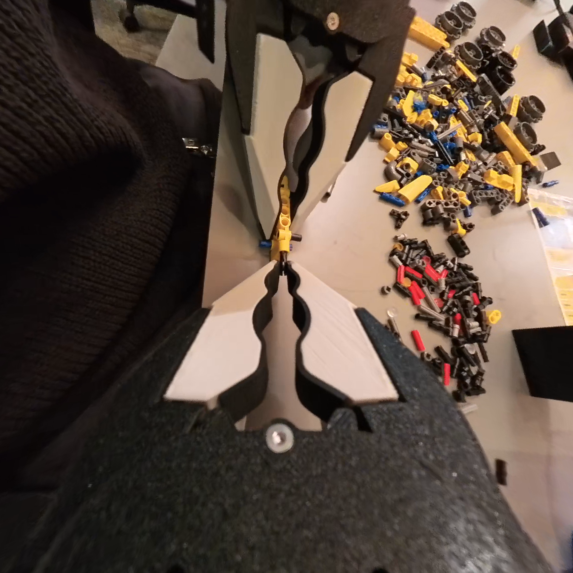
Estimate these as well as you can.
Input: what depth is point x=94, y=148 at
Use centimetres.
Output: 13.2 cm
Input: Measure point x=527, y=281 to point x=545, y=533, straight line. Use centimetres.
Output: 20.4 cm
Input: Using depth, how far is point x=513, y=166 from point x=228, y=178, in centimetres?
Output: 30.3 cm
